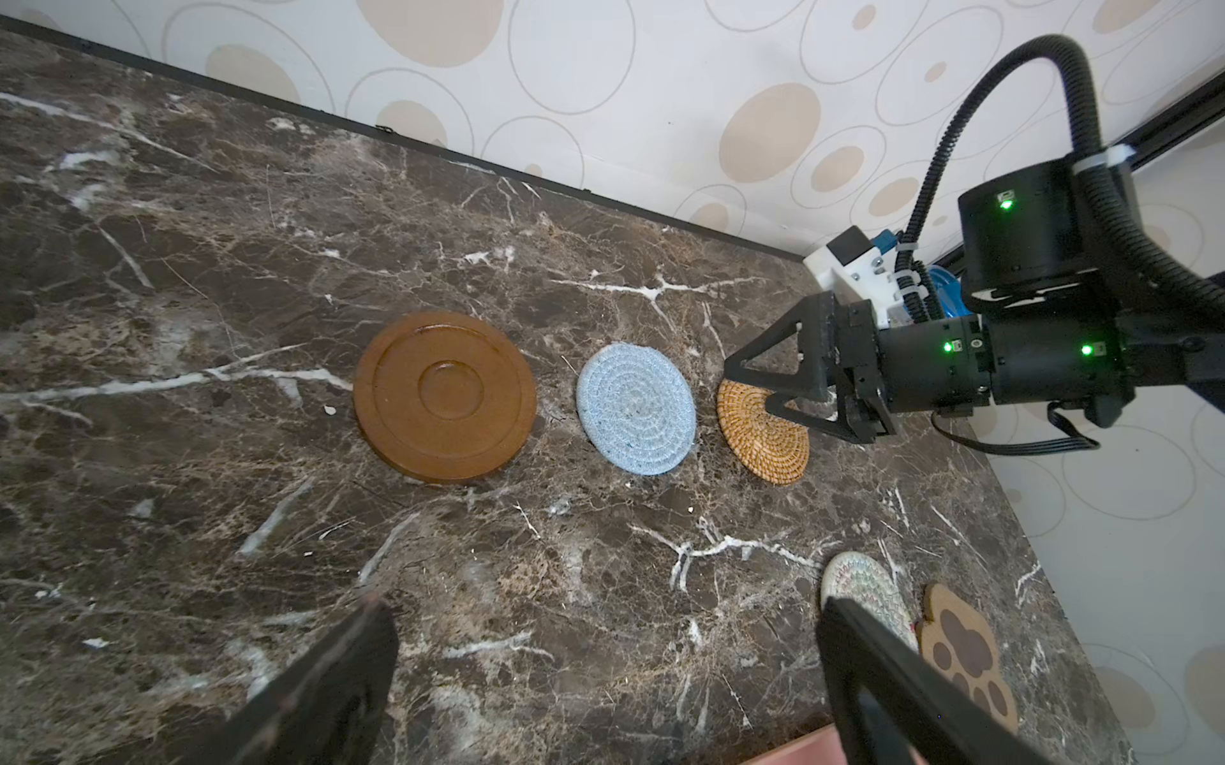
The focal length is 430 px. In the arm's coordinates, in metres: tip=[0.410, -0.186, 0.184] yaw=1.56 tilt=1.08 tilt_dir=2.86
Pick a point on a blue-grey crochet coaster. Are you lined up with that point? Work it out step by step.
Blue-grey crochet coaster: pixel (635, 400)
Where the gripper would land if lowered straight down: (462, 647)
Error right in the picture: about 0.105 m
Error up in the picture: about 0.158 m
Picture right, in the arm's axes = (cos(yaw), sin(yaw)) = (cos(1.56), sin(1.56)) = (0.011, 1.000)
Picture up, in the arm's axes = (-sin(yaw), cos(yaw)) = (-1.000, 0.011)
Move = error right * picture right + error up * picture up = 0.105 * (0.011, 1.000) + 0.158 * (-1.000, 0.011) = (-0.157, 0.107) m
New position = tip + move = (0.410, -0.186) + (-0.157, 0.107) = (0.253, -0.079) m
Distance to move = sqrt((-0.157)^2 + 0.107^2) = 0.190 m
Lined up (within 0.02 m)? 0.190 >= 0.02, so no
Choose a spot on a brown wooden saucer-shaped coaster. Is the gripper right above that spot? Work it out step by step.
Brown wooden saucer-shaped coaster: pixel (444, 386)
Where the gripper would land if lowered straight down: (462, 647)
Error right in the picture: about -0.034 m
Error up in the picture: about 0.135 m
Picture right, in the arm's axes = (cos(yaw), sin(yaw)) = (cos(1.56), sin(1.56)) = (0.011, 1.000)
Picture up, in the arm's axes = (-sin(yaw), cos(yaw)) = (-1.000, 0.011)
Move = error right * picture right + error up * picture up = -0.034 * (0.011, 1.000) + 0.135 * (-1.000, 0.011) = (-0.135, -0.033) m
New position = tip + move = (0.410, -0.186) + (-0.135, -0.033) = (0.275, -0.219) m
Distance to move = sqrt((-0.135)^2 + (-0.033)^2) = 0.139 m
Lined up (within 0.02 m)? 0.139 >= 0.02, so no
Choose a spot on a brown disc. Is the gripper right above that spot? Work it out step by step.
Brown disc: pixel (767, 442)
Where the gripper would land if lowered straight down: (462, 647)
Error right in the picture: about 0.242 m
Error up in the picture: about 0.152 m
Picture right, in the arm's axes = (cos(yaw), sin(yaw)) = (cos(1.56), sin(1.56)) = (0.011, 1.000)
Picture up, in the arm's axes = (-sin(yaw), cos(yaw)) = (-1.000, 0.011)
Move = error right * picture right + error up * picture up = 0.242 * (0.011, 1.000) + 0.152 * (-1.000, 0.011) = (-0.149, 0.244) m
New position = tip + move = (0.410, -0.186) + (-0.149, 0.244) = (0.261, 0.058) m
Distance to move = sqrt((-0.149)^2 + 0.244^2) = 0.286 m
Lined up (within 0.02 m)? 0.286 >= 0.02, so no
